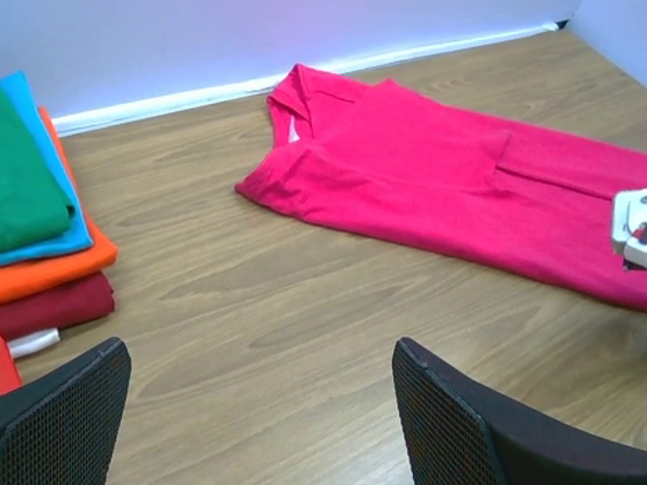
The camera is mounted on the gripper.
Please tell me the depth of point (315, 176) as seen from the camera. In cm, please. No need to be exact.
54
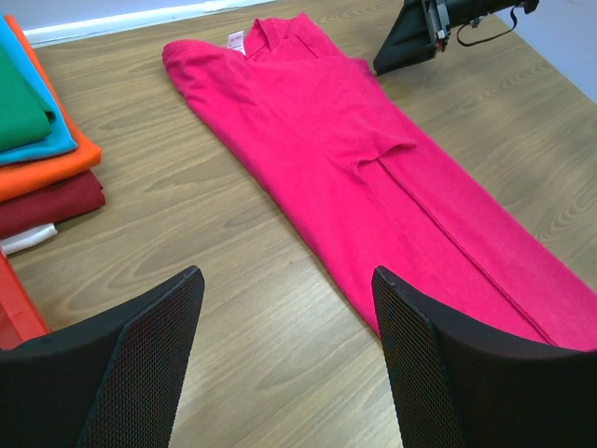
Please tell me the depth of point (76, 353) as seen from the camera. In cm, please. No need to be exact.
7
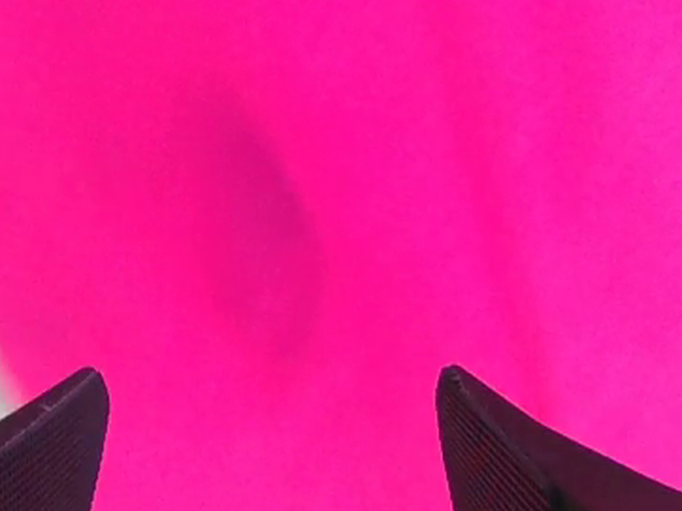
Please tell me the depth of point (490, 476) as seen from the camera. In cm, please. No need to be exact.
11
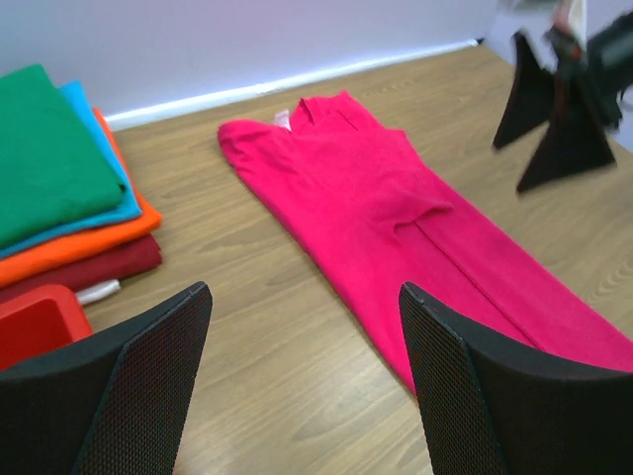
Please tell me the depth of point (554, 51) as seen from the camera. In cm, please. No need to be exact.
32
